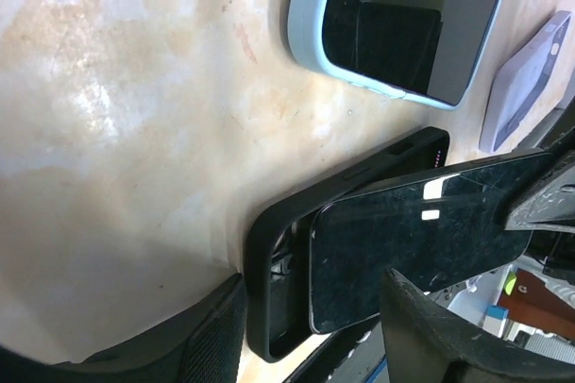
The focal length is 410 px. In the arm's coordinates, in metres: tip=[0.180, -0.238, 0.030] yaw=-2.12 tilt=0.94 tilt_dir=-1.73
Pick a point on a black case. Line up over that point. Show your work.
Black case: pixel (275, 250)
Spot straight below the gripper: (279, 261)
Offset right in the picture ≈ -0.001 m
Offset up in the picture ≈ 0.006 m
Picture right, in the arm's axes = (cos(yaw), sin(yaw)) = (cos(-2.12), sin(-2.12)) = (-0.522, -0.853)
Picture up, in the arm's axes = (-sin(yaw), cos(yaw)) = (0.853, -0.522)
Move = offset right × picture right + offset up × picture up = -0.001 × (-0.522, -0.853) + 0.006 × (0.853, -0.522) = (0.006, -0.002) m
Goal = tip + move = (0.180, -0.238) + (0.006, -0.002) = (0.186, -0.240) m
Distance to move = √(0.006² + (-0.002)²) = 0.006 m
Lined up already (within 0.02 m)? 0.006 < 0.02, so yes
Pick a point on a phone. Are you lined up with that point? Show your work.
Phone: pixel (416, 225)
Spot straight below the gripper: (279, 261)
Offset right in the picture ≈ 0.068 m
Offset up in the picture ≈ -0.006 m (measured in the arm's xy plane; from this camera angle, the point appears above the landing spot)
Picture right, in the arm's axes = (cos(yaw), sin(yaw)) = (cos(-2.12), sin(-2.12)) = (-0.522, -0.853)
Picture up, in the arm's axes = (-sin(yaw), cos(yaw)) = (0.853, -0.522)
Move = offset right × picture right + offset up × picture up = 0.068 × (-0.522, -0.853) + (-0.006) × (0.853, -0.522) = (-0.041, -0.055) m
Goal = tip + move = (0.180, -0.238) + (-0.041, -0.055) = (0.139, -0.293) m
Distance to move = √((-0.041)² + (-0.055)²) = 0.069 m
Lined up (within 0.02 m)? 0.069 ≥ 0.02, so no
